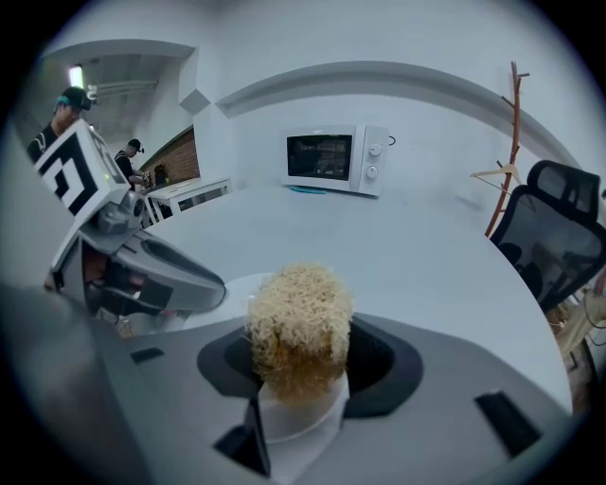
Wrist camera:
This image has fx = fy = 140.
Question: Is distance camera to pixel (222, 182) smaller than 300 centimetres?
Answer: yes

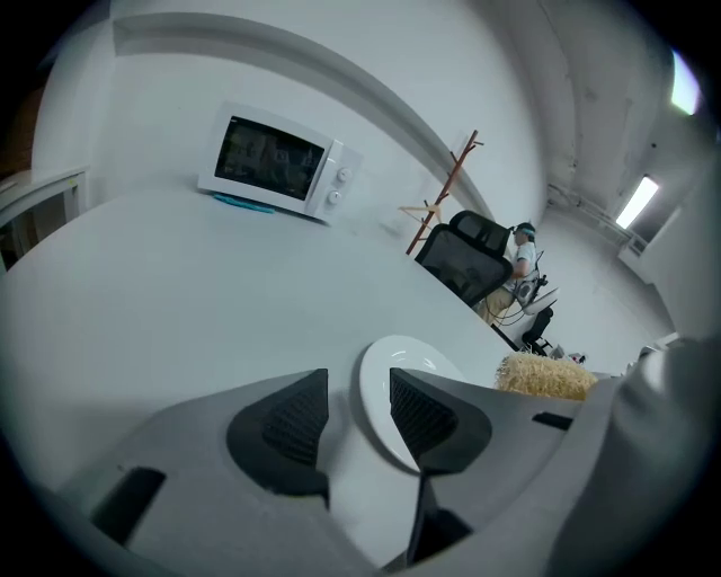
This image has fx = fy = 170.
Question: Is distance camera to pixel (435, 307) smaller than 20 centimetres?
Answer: no

